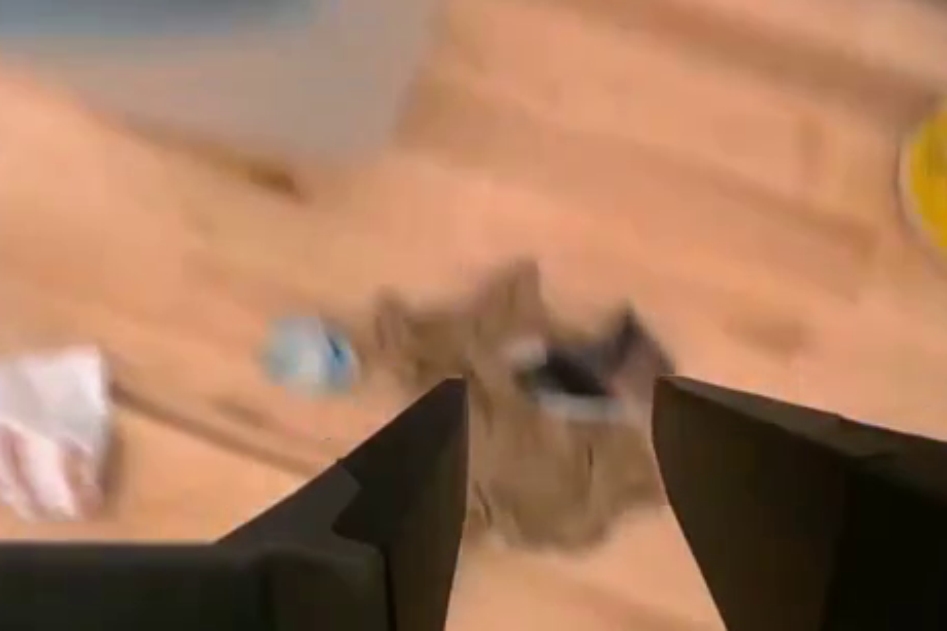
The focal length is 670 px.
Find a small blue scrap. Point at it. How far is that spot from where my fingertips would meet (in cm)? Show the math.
Where the fingertips would meet: pixel (563, 400), depth ≈ 10.9 cm
Small blue scrap: pixel (311, 358), depth ≈ 32.9 cm
Ahead = object depth − fingertip depth = 32.9 − 10.9 = 22.0 cm
Right of the fingertips ≈ -10.3 cm
Down from the fingertips ≈ 1.7 cm
Straight-line distance = √(ahead² + right² + down²) = √(22.0² + (-10.3)² + 1.7²) = 24.4 cm
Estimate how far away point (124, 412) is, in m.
0.336
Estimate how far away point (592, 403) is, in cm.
33.4
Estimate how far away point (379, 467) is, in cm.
7.5
